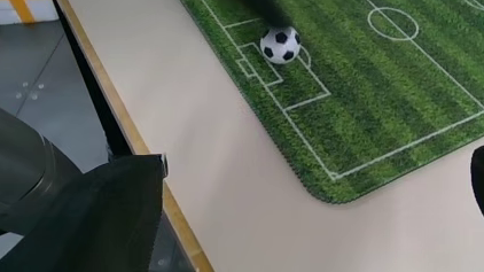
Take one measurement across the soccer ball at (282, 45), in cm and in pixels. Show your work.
True size ≈ 2.4 cm
Edges: (260, 48), (301, 43)
Size in the image = √((301 - 260)² + (48 - 43)²) = 41 px
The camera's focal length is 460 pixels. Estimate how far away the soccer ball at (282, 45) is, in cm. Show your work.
Depth = focal length × true size / size in the image = 460 × 2.4 / 41 = 26.9 cm
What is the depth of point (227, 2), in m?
0.309
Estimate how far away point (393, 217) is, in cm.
21.1
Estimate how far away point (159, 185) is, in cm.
9.3
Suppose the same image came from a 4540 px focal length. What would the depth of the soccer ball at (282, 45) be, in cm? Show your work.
Depth = focal length × true size / size in the image = 4540 × 2.4 / 41 = 265.8 cm
